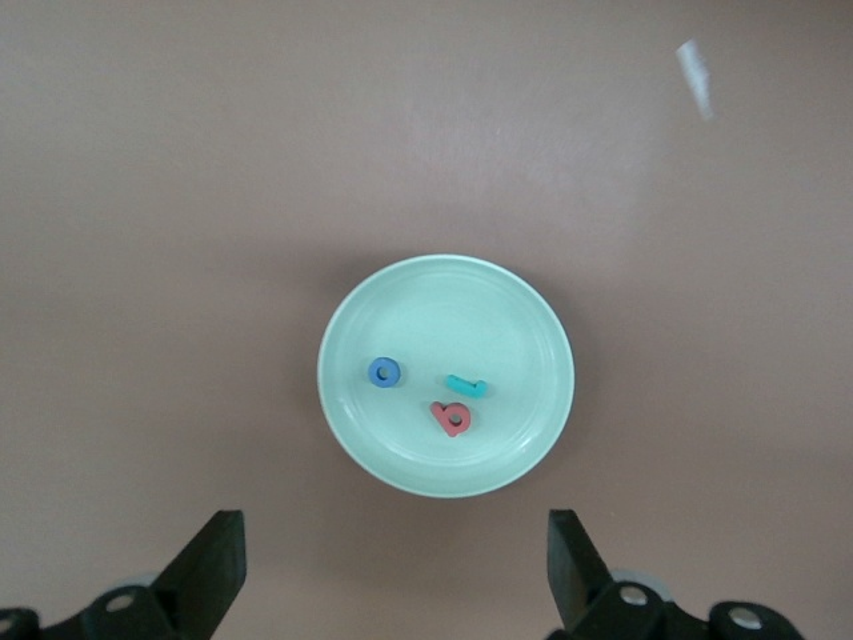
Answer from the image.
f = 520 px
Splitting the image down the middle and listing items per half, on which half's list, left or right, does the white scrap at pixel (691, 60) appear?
right

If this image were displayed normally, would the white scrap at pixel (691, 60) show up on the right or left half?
right

